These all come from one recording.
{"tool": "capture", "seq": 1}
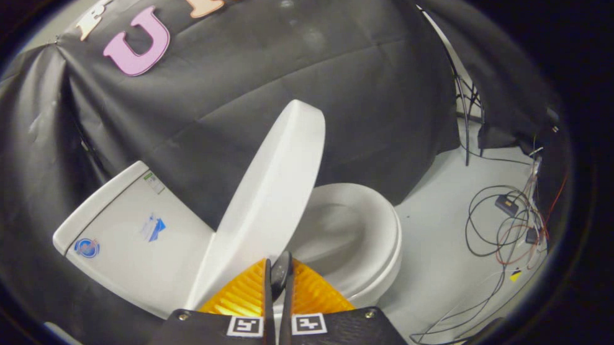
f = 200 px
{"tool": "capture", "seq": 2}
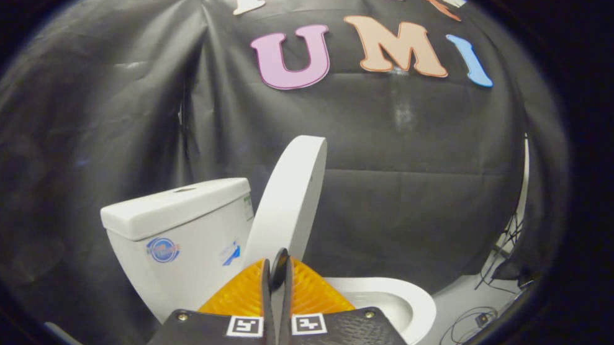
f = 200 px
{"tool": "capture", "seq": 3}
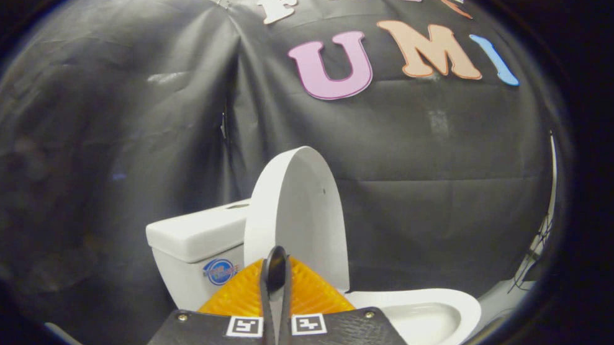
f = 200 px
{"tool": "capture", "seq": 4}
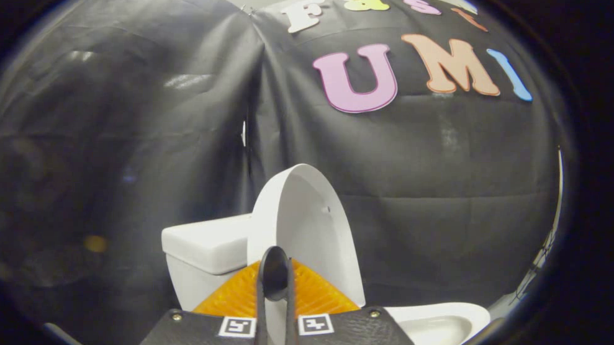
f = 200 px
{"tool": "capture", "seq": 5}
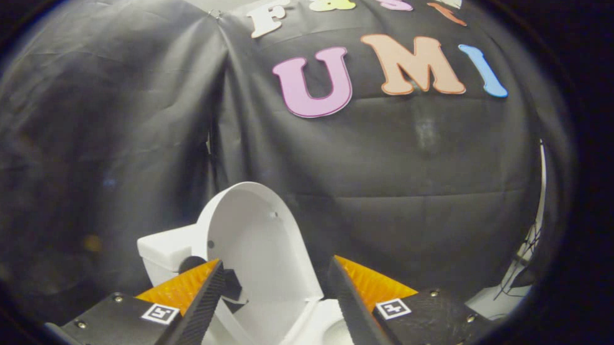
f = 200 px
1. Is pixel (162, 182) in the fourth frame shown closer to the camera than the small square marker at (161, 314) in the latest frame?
Nope
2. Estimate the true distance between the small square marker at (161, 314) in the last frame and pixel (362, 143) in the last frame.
72.4 centimetres
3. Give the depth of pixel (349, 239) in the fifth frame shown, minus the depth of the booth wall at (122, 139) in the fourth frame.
35.3 centimetres
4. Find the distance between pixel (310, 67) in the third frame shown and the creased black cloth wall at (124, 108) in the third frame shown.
71.2 centimetres
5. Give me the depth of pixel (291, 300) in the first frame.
8.0 centimetres
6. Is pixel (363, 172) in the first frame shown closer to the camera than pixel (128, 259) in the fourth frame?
Nope
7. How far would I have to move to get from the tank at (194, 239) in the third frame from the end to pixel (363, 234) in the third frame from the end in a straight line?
61.4 centimetres
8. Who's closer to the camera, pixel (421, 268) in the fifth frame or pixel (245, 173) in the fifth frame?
Pixel (421, 268) in the fifth frame
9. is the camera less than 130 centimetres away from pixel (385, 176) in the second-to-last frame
Yep
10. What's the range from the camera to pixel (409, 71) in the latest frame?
60.5 centimetres
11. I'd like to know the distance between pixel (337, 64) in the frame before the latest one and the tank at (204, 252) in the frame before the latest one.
89.2 centimetres
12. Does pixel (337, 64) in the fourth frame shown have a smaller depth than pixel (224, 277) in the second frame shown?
Nope
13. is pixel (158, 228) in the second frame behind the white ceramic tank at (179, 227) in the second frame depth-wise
Nope
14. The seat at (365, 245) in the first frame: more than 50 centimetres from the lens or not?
Nope
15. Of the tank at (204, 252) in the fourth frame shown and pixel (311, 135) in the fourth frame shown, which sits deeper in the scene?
Pixel (311, 135) in the fourth frame shown
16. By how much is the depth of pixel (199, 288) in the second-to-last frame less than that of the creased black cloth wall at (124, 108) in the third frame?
21.7 centimetres
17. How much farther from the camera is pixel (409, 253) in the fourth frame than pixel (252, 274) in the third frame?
46.7 centimetres
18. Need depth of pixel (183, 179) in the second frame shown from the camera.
63.5 centimetres
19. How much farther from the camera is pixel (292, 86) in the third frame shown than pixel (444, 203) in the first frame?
17.0 centimetres
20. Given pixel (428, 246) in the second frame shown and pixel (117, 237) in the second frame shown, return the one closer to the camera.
Pixel (117, 237) in the second frame shown
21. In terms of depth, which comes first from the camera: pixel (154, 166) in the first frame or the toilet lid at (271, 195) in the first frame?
The toilet lid at (271, 195) in the first frame
